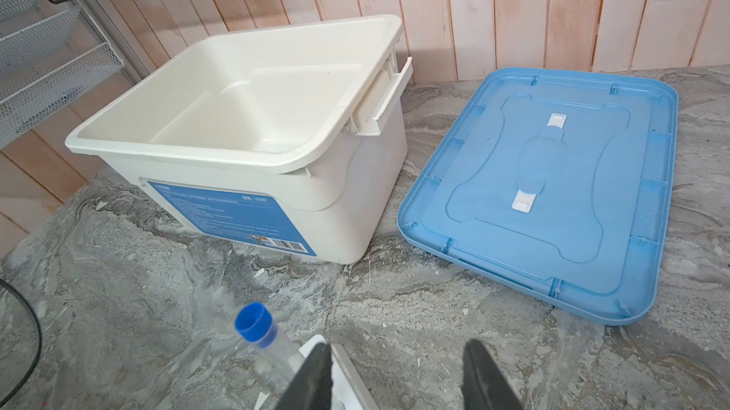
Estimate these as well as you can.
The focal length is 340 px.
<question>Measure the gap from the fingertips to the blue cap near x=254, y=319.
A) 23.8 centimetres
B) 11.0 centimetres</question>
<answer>B)</answer>
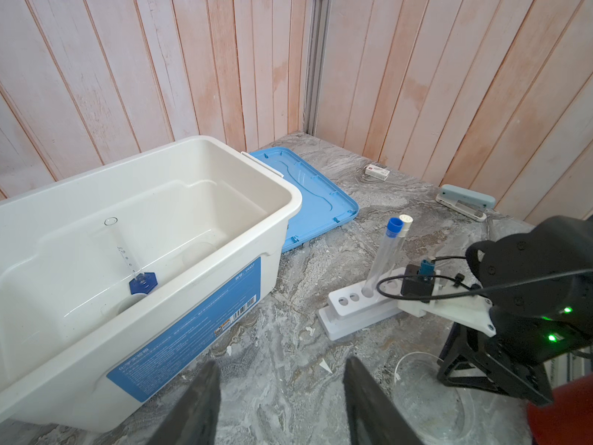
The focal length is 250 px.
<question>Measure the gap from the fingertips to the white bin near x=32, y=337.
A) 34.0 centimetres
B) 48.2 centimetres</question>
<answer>A)</answer>
